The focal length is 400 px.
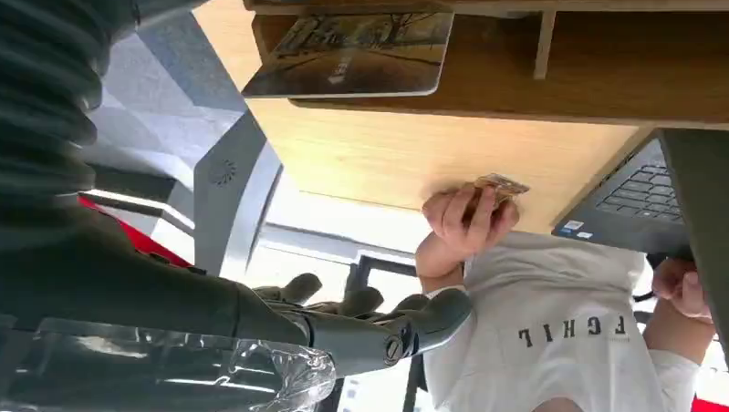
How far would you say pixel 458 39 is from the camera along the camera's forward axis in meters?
0.154

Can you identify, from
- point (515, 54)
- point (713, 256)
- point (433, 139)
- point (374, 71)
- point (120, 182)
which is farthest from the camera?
point (120, 182)

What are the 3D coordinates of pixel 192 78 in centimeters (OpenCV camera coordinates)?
(-77.2, -57.3, 176.1)

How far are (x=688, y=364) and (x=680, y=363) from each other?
0.046 ft

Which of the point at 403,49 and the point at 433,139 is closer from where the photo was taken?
the point at 403,49

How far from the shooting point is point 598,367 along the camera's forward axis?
659 mm

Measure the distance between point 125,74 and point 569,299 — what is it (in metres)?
2.061

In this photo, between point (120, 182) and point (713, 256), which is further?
point (120, 182)

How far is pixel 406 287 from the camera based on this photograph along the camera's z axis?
3.905 metres

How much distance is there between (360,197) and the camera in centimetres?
61.3

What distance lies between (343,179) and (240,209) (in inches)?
32.36

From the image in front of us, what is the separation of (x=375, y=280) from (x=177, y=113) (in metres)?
2.469

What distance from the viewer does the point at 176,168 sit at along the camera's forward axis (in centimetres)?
291.6

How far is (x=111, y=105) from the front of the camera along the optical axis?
2.184m

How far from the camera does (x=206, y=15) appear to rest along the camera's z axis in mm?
318

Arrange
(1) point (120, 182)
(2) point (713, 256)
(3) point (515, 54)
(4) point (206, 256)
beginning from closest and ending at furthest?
(3) point (515, 54) < (2) point (713, 256) < (4) point (206, 256) < (1) point (120, 182)

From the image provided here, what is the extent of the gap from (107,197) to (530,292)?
3.384 metres

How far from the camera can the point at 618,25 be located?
14.1cm

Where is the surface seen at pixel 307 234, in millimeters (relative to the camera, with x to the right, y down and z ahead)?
(-545, 276, 3798)

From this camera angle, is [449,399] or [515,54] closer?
[515,54]

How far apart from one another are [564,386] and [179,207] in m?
3.270

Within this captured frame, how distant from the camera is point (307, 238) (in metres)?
3.790

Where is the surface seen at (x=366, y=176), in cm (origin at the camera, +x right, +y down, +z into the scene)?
(0.2, -4.0, 53.4)
